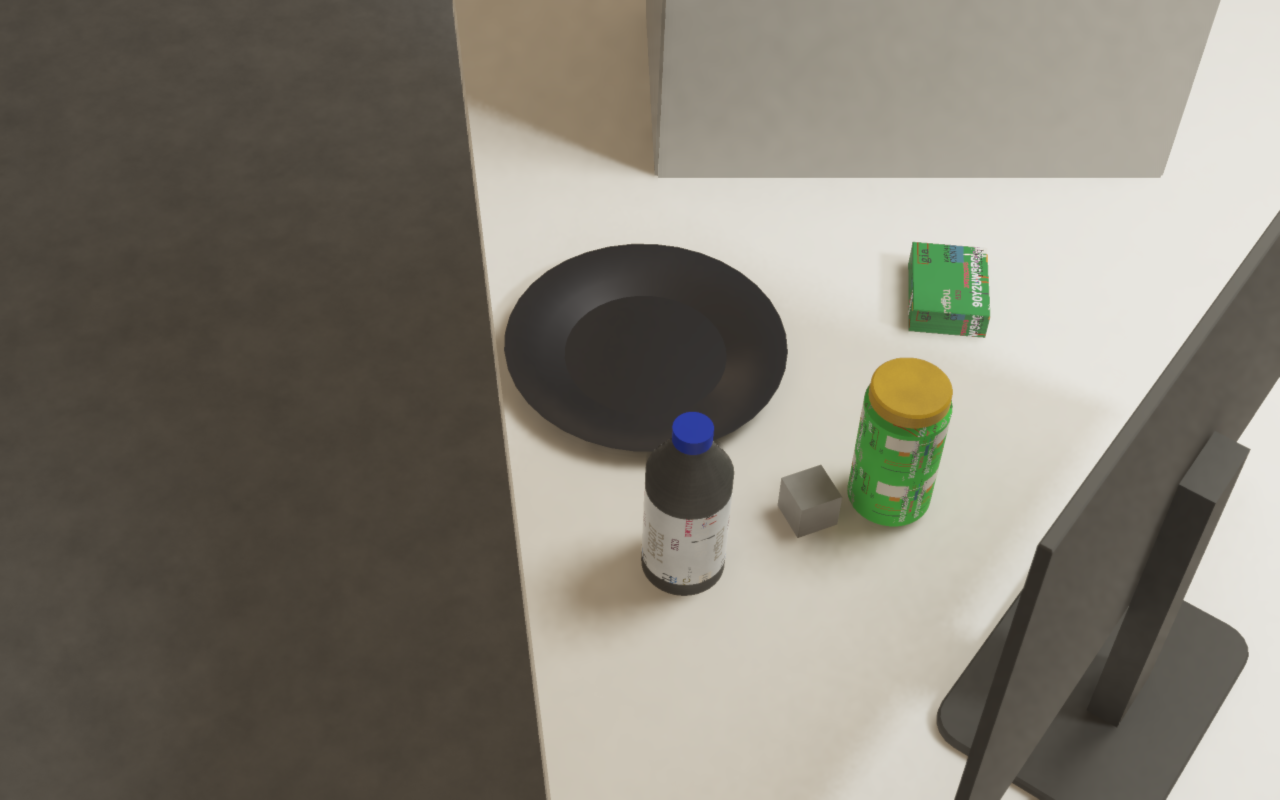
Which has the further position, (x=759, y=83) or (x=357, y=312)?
(x=357, y=312)

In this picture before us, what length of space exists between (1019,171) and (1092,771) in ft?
2.138

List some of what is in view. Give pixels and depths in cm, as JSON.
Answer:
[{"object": "jar", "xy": [900, 441], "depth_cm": 136.3}, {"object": "box", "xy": [948, 289], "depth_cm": 158.8}]

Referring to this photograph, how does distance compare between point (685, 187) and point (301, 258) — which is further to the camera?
point (301, 258)

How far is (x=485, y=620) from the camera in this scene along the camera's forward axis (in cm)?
220.4

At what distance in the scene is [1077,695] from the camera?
1.337 metres

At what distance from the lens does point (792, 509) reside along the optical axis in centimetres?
143.0

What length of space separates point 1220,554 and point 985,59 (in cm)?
49.4

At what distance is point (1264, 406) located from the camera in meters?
1.546

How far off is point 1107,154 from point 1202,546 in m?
0.624

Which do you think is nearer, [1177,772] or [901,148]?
[1177,772]

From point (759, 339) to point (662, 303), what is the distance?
0.323 feet

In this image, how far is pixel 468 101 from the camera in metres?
1.784

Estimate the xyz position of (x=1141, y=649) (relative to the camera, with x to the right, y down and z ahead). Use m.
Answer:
(0.349, 0.174, 1.248)

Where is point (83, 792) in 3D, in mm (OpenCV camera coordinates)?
(-633, 446, 2035)

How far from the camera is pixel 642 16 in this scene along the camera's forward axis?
74.10 inches

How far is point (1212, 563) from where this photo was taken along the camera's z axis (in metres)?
1.434

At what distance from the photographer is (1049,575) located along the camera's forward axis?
85.0cm
